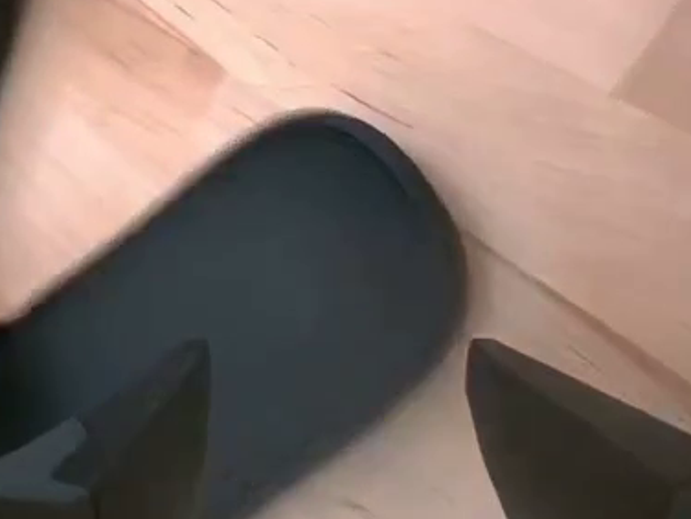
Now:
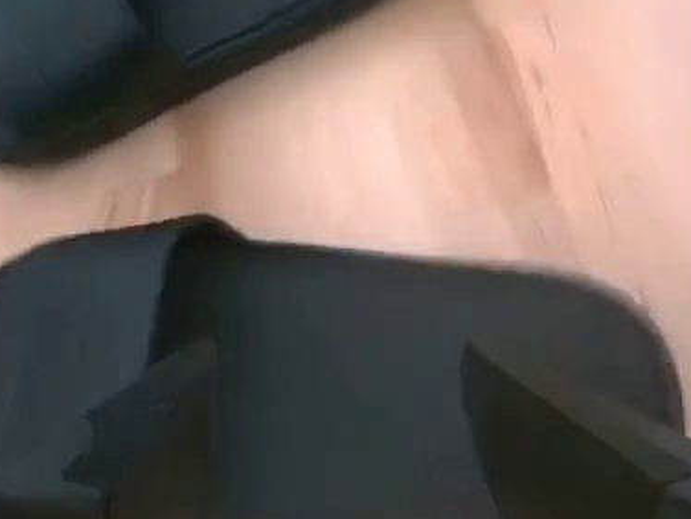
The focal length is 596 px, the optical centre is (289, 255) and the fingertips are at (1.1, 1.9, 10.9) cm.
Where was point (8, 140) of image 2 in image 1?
out of view
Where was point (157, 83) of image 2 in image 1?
out of view
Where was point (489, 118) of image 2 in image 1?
[146, 56]
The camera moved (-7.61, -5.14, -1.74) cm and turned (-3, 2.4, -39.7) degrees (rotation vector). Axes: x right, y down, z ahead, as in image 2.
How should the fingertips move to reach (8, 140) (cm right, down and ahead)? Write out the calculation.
In image 1: out of view, so can't triangulate
Estimated depth: about 26.5 cm
Right of the camera = (x - centre x) * depth / focal length = (8 - 289) * 26.5 / 596 = -12.5 cm
Down from the camera = (y - centre y) * depth / focal length = (140 - 255) * 26.5 / 596 = -5.1 cm
From the fingertips = (right, down, depth) - fingertips = (-12.5, -5.1, 26.5) - (1.1, 1.9, 10.9) = (-13.6, -7.0, 15.6) cm
Between the fingers? no
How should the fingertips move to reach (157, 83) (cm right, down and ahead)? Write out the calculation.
In image 1: out of view, so can't triangulate
Estimated depth: about 25.1 cm
Right of the camera = (x - centre x) * depth / focal length = (157 - 289) * 25.1 / 596 = -5.6 cm
Down from the camera = (y - centre y) * depth / focal length = (83 - 255) * 25.1 / 596 = -7.2 cm
From the fingertips = (right, down, depth) - fingertips = (-5.6, -7.2, 25.1) - (1.1, 1.9, 10.9) = (-6.7, -9.1, 14.2) cm
Between the fingers? no
